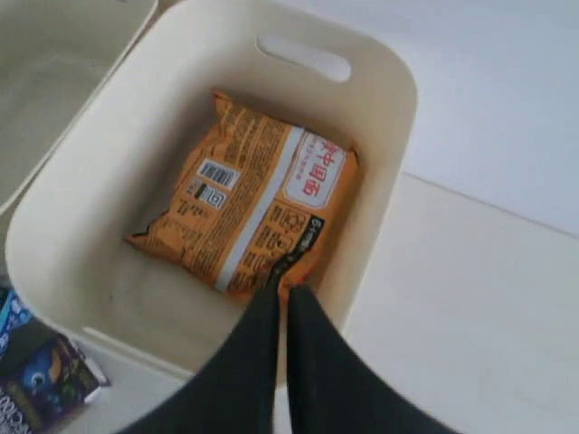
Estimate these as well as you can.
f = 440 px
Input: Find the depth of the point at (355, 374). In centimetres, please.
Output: 7.6 centimetres
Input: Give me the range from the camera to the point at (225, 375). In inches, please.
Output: 2.9 inches
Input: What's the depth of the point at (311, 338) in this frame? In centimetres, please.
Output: 8.8 centimetres
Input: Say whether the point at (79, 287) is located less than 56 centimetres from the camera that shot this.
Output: Yes
